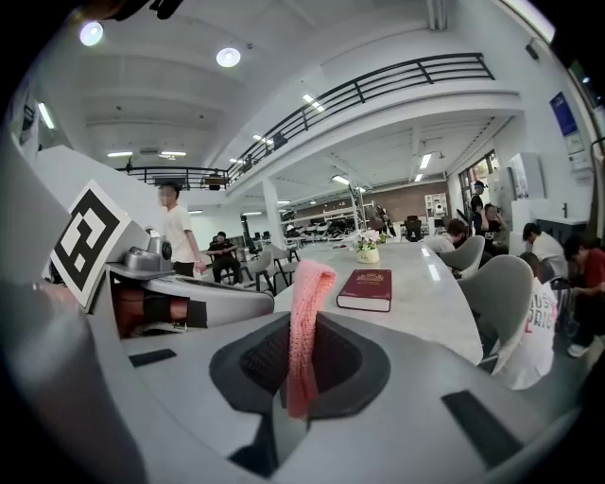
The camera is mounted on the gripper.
- depth of pixel (x=186, y=145): 3.2 m.
- depth of pixel (x=313, y=190): 5.3 m.
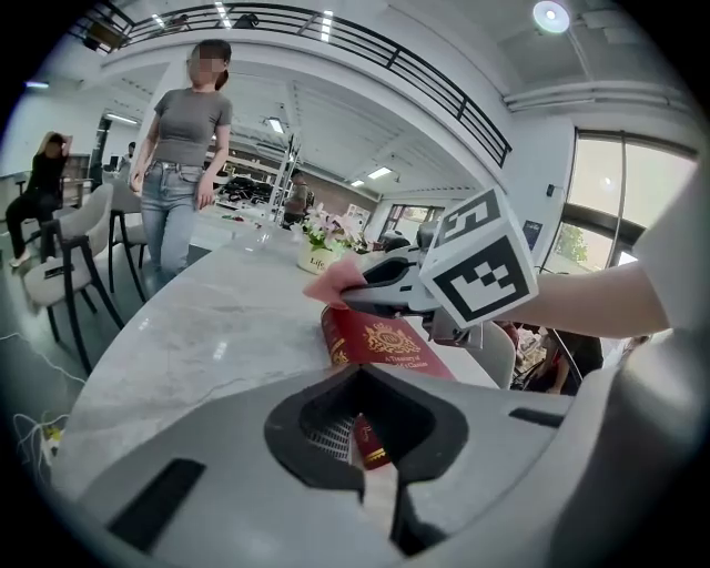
- depth of pixel (x=326, y=312): 0.3 m.
- depth of pixel (x=394, y=189): 4.8 m.
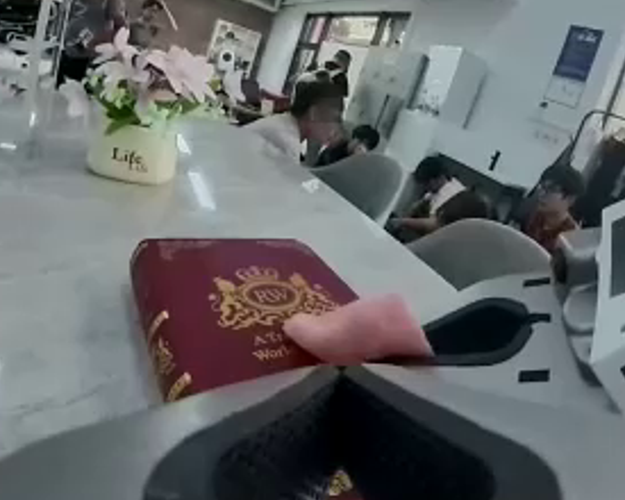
- depth of pixel (x=80, y=367): 0.2 m.
- depth of pixel (x=428, y=132): 2.9 m.
